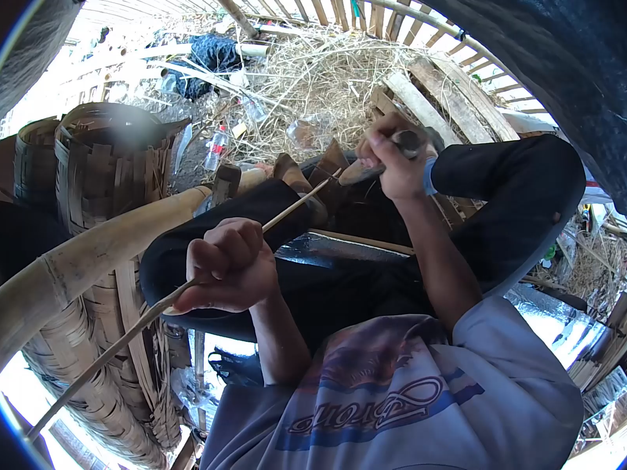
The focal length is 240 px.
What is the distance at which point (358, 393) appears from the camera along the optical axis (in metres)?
0.223

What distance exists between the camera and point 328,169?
632 mm

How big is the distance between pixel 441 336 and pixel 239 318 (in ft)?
0.990

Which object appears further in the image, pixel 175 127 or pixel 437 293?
pixel 175 127

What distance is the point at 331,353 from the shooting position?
0.948ft

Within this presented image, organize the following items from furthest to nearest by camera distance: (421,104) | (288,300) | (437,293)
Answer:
(421,104), (288,300), (437,293)

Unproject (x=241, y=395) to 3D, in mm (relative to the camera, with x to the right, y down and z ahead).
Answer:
(-106, 224, 272)

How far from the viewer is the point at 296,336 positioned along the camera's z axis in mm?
305

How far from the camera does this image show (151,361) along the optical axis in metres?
0.588

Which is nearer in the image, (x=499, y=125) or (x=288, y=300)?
(x=288, y=300)

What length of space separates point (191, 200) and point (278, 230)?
22.6 centimetres

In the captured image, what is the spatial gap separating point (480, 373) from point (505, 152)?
328 millimetres

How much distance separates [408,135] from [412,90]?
0.589 metres

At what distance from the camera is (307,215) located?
0.555 m

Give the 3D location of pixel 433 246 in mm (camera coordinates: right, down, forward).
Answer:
(154, 15, 282)

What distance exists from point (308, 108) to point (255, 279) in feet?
3.015

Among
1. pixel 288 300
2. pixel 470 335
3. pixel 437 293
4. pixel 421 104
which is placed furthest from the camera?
pixel 421 104

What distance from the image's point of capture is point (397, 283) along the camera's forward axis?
417 mm

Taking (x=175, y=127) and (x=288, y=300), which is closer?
(x=288, y=300)

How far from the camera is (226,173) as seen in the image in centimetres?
52.5

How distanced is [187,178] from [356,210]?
0.919 metres

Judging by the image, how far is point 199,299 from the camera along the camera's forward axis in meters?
0.155

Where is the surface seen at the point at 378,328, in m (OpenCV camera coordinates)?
(0.090, 0.133, 0.313)
